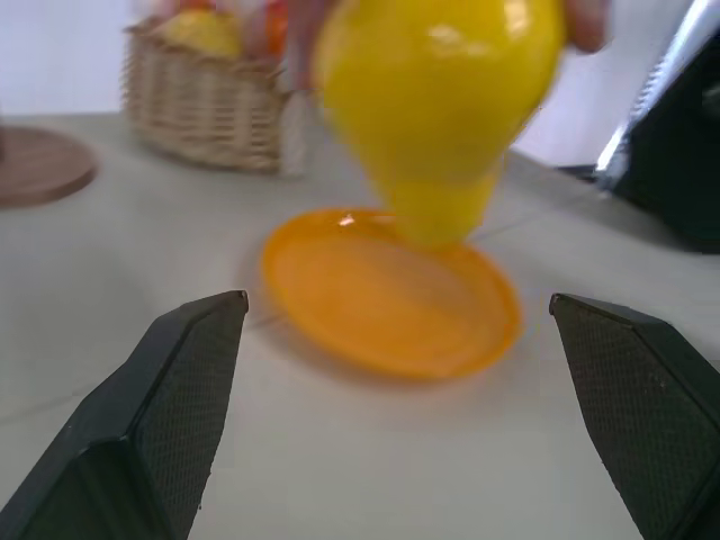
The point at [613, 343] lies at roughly 8 centimetres from the camera.
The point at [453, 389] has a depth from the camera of 28 centimetres.
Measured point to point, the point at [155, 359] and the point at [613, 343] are 8 centimetres apart.
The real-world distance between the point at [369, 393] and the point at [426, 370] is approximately 4 centimetres.
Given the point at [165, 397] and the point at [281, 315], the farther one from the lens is the point at [281, 315].
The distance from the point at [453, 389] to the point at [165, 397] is 24 centimetres.
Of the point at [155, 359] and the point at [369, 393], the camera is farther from the point at [369, 393].
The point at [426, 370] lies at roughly 27 centimetres from the camera.
